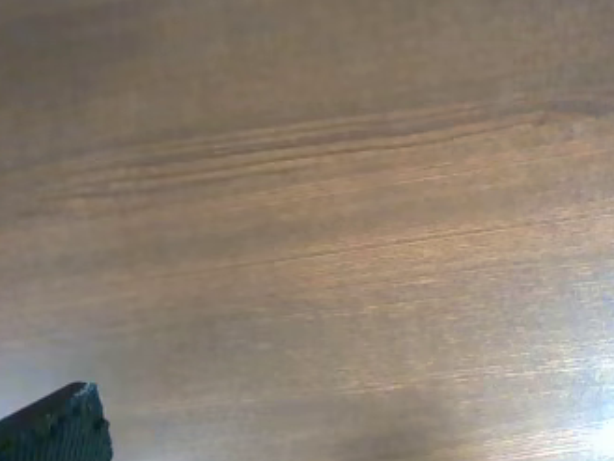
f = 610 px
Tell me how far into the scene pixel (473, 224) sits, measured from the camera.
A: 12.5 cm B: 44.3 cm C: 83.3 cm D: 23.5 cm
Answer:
B: 44.3 cm
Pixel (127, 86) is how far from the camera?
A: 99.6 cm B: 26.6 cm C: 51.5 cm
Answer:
C: 51.5 cm
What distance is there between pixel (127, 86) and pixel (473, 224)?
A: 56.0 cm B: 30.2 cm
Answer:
B: 30.2 cm
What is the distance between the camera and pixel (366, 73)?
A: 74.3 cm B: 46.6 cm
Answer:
B: 46.6 cm
